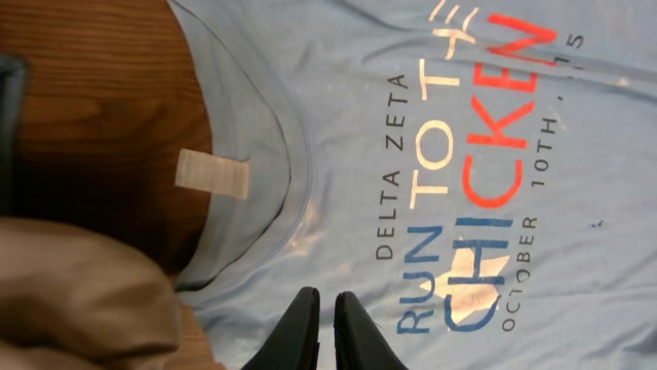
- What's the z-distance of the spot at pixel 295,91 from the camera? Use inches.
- Roughly 9.2 inches from the viewpoint.
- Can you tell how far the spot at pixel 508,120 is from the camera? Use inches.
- About 10.6 inches from the camera.
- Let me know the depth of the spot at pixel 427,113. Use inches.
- The spot at pixel 427,113 sits about 10.1 inches away.
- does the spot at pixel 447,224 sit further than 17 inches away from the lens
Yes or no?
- No.
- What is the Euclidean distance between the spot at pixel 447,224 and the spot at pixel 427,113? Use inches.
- Roughly 3.7 inches in a straight line.
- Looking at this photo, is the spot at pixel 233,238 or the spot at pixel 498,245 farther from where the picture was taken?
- The more distant is the spot at pixel 498,245.
